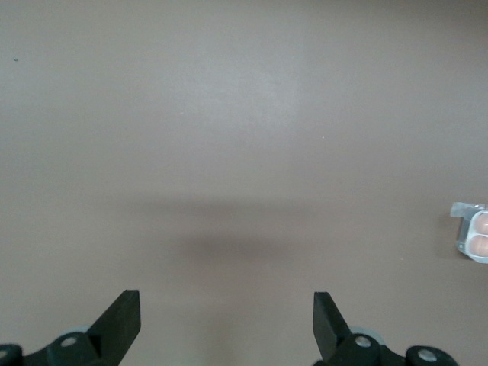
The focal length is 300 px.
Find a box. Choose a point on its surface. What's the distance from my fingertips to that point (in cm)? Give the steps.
Where the fingertips would meet: at (227, 298), depth ≈ 16.4 cm
Box: at (474, 233), depth ≈ 58.1 cm
Ahead = object depth − fingertip depth = 58.1 − 16.4 = 41.7 cm
Right of the fingertips ≈ 46.3 cm
Down from the fingertips ≈ 3.2 cm
Distance = √(ahead² + right² + down²) = √(41.7² + 46.3² + 3.2²) = 62.4 cm
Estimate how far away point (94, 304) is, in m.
0.621
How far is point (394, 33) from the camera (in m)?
0.545
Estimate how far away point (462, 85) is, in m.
0.564
